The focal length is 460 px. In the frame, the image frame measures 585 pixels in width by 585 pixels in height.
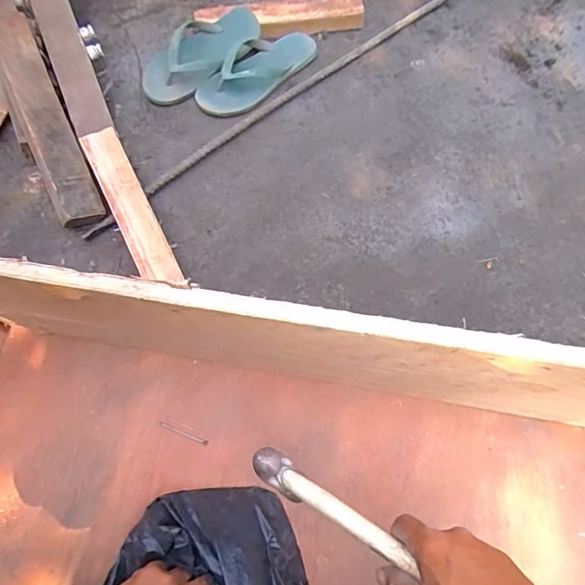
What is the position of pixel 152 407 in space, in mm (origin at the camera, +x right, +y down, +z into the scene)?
(-185, 152, 604)

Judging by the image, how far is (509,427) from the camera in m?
0.587

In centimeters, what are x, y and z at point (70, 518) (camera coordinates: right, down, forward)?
(-27.4, 27.9, 56.6)

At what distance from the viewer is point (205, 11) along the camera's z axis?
904mm

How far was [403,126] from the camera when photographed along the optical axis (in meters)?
0.846

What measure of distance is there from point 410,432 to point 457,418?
0.211 ft

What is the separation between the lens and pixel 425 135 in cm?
84.3

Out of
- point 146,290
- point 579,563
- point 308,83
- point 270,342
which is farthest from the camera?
point 308,83

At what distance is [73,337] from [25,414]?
118mm

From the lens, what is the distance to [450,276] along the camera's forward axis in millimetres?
747

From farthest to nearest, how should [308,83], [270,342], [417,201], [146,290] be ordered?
[308,83] > [417,201] > [270,342] > [146,290]

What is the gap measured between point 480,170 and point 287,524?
65.6 centimetres

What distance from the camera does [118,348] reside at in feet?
2.081

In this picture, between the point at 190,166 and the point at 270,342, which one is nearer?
the point at 270,342

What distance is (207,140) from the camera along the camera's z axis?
82.3 cm

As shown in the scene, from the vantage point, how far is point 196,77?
88.9cm

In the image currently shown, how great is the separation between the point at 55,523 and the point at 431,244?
67.1 centimetres

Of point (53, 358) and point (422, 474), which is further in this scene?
point (53, 358)

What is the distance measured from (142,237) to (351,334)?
1.503 feet

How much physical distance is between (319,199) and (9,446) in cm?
59.0

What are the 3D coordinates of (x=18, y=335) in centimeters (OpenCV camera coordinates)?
(-38.8, 6.2, 64.9)

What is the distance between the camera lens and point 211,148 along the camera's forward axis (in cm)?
82.7

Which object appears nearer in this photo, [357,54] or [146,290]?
[146,290]
